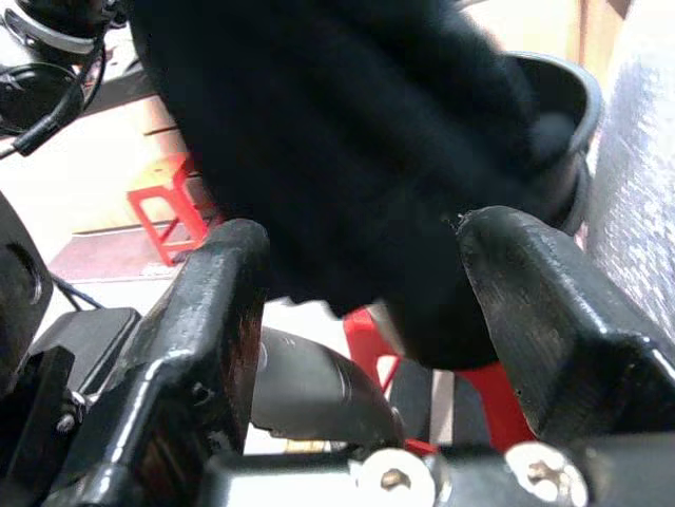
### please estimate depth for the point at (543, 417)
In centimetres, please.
6.8 centimetres

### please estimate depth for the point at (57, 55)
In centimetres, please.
28.4 centimetres

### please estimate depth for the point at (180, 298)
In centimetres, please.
6.3 centimetres

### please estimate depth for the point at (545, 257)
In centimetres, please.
6.7 centimetres

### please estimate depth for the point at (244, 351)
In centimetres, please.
6.7 centimetres

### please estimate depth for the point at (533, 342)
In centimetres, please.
7.0 centimetres

